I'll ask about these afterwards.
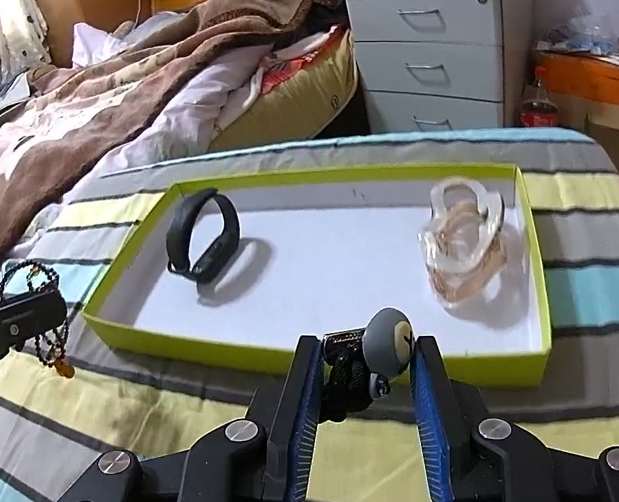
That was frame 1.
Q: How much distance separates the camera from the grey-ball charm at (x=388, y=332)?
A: 11.2cm
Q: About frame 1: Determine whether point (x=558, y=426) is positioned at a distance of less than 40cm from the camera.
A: yes
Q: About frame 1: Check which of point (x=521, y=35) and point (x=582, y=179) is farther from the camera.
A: point (x=521, y=35)
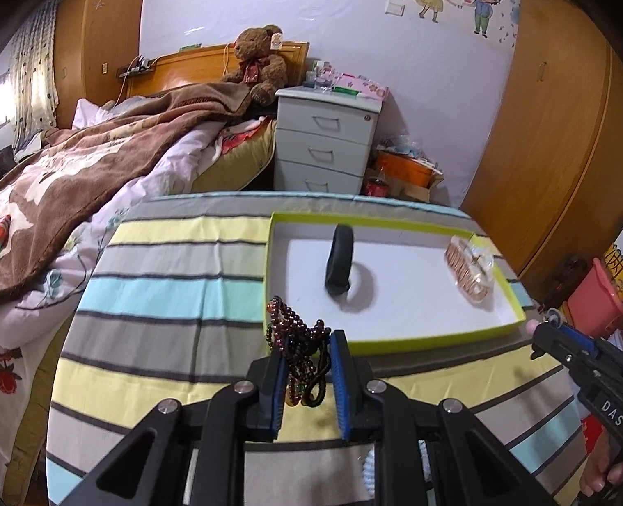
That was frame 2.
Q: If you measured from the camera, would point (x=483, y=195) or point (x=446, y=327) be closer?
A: point (x=446, y=327)
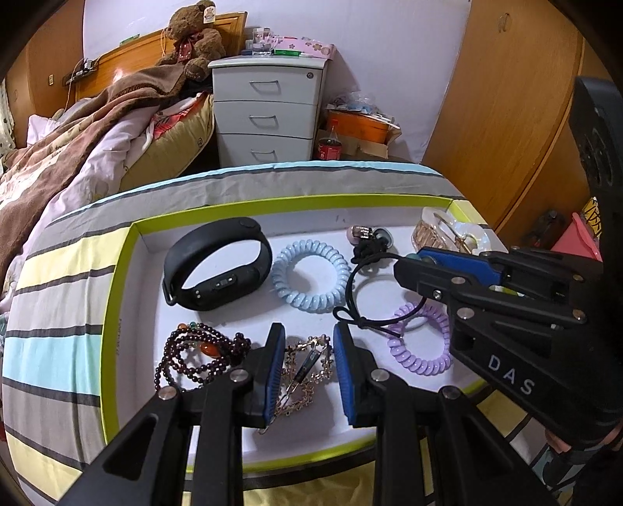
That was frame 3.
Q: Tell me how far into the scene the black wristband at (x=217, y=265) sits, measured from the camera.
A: 15.9cm
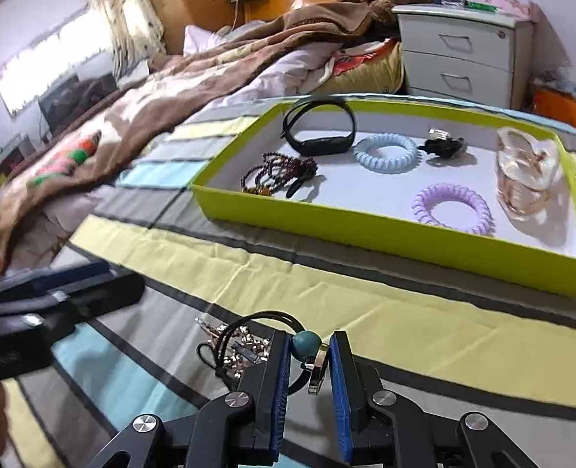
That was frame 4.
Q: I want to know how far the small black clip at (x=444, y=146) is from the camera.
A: 21.1cm
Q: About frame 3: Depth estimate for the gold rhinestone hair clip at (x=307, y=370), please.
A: 11.9cm
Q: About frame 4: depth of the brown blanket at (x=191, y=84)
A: 96.0cm
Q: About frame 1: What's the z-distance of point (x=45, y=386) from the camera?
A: 25.9cm
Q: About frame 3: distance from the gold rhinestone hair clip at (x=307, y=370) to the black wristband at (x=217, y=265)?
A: 9.3cm
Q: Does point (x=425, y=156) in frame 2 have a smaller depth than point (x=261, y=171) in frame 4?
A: no
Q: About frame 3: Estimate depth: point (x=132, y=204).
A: 19.1cm
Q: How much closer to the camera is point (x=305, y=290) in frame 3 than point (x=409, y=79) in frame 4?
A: 74.4cm
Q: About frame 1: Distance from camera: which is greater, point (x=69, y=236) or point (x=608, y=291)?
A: point (x=69, y=236)
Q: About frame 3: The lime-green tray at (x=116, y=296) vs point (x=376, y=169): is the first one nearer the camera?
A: yes
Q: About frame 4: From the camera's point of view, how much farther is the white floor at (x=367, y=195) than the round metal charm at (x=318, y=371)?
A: 10.4cm
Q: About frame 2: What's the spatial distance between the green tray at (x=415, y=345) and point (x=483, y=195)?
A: 120.0cm
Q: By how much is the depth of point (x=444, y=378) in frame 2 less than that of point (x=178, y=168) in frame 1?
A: 26.7cm
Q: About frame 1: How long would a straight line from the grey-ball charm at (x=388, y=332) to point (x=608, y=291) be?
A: 17.8cm
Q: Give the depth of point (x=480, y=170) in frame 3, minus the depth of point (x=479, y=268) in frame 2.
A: 38.3cm
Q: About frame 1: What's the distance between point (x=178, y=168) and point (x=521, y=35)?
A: 94.9cm
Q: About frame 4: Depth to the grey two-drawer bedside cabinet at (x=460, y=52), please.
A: 68.4cm
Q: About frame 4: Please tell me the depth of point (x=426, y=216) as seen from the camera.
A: 17.5cm
